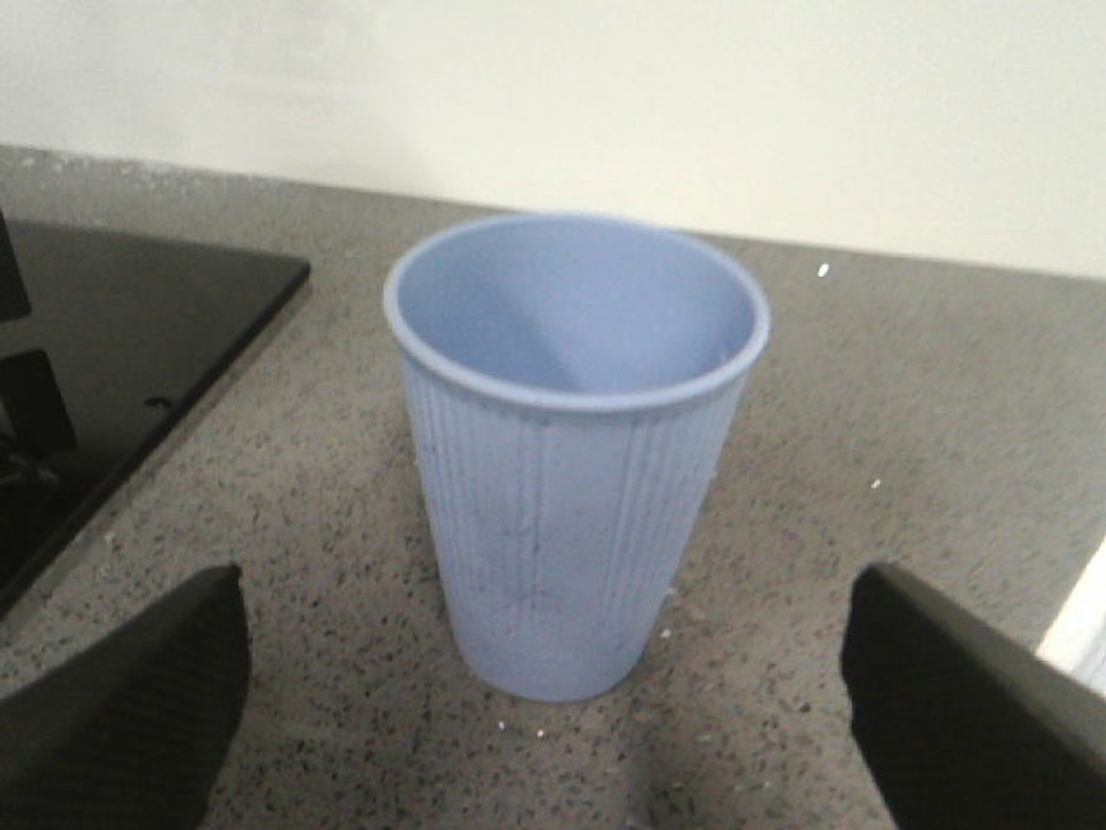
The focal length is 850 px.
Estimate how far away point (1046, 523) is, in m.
0.30
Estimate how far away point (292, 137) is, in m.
0.48
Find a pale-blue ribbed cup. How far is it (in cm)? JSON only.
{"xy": [571, 467], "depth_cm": 15.7}
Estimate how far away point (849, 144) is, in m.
0.43
